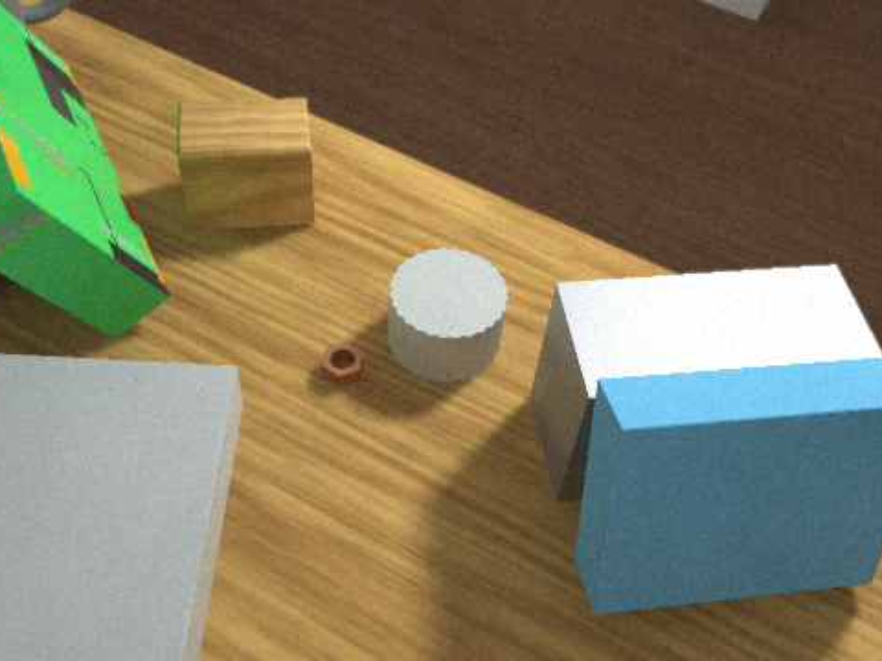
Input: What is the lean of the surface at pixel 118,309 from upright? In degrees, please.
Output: About 0°
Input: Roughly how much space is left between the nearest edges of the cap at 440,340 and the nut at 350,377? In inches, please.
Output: About 0.6 inches
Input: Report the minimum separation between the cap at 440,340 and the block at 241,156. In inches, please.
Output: About 2.6 inches
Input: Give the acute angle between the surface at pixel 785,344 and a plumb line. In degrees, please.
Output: About 90°
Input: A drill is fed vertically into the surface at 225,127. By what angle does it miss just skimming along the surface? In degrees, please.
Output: About 90°
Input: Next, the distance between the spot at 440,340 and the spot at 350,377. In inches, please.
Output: About 1.7 inches
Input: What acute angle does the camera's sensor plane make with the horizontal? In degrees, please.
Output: About 39°
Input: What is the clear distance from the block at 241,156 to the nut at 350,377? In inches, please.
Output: About 3.1 inches
